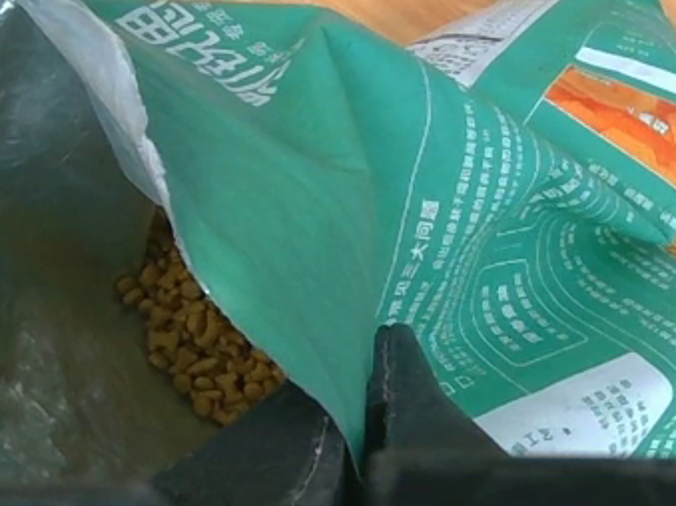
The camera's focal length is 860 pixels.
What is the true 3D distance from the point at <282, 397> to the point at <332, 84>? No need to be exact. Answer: Looks like 64 mm.
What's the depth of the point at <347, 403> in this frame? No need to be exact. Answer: Maybe 101 mm.
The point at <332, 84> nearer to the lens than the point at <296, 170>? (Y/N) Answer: N
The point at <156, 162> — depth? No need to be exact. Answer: Close to 109 mm.
